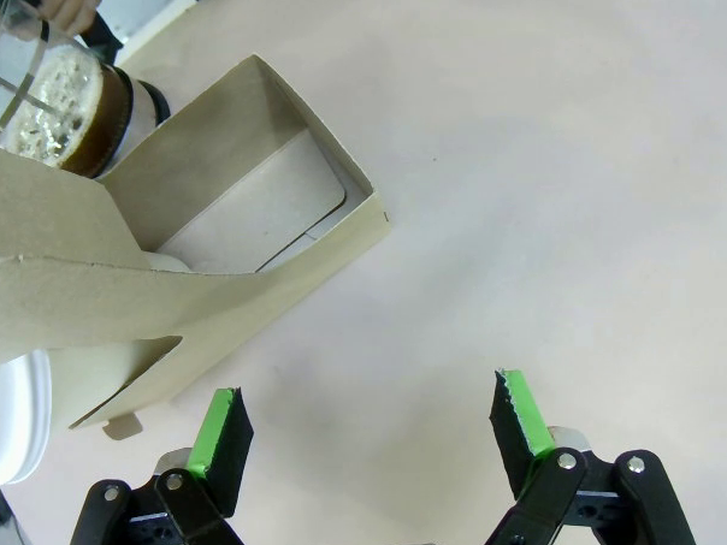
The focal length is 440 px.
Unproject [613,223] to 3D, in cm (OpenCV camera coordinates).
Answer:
(14.7, -2.9, 22.7)

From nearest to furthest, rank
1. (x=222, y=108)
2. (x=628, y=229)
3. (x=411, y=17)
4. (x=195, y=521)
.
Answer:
1. (x=195, y=521)
2. (x=222, y=108)
3. (x=628, y=229)
4. (x=411, y=17)

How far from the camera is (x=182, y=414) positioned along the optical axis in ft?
0.82

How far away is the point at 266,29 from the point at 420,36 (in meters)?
0.11

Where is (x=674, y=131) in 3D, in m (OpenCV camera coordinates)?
(0.205, -0.093, 0.226)

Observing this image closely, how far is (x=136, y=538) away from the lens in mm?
80

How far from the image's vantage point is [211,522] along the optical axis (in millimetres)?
74

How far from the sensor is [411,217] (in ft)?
0.80

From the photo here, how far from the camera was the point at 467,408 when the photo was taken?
22.8 cm

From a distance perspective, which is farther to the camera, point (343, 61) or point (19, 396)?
point (343, 61)

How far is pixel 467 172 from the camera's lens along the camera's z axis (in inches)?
9.52

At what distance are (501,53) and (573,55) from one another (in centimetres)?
5.0

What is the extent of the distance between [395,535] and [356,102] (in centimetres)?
26.3

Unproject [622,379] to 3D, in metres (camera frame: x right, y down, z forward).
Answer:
(0.150, 0.062, 0.217)

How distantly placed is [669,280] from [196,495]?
263 millimetres

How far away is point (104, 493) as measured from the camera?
80 mm

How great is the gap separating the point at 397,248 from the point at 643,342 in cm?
15.6

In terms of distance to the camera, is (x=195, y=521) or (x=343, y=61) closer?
(x=195, y=521)

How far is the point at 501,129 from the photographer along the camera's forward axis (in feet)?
0.79

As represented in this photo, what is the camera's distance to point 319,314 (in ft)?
0.80

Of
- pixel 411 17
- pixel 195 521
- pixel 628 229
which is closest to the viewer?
pixel 195 521

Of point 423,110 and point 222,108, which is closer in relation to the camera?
point 222,108

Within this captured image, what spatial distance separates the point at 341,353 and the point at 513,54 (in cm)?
21.5
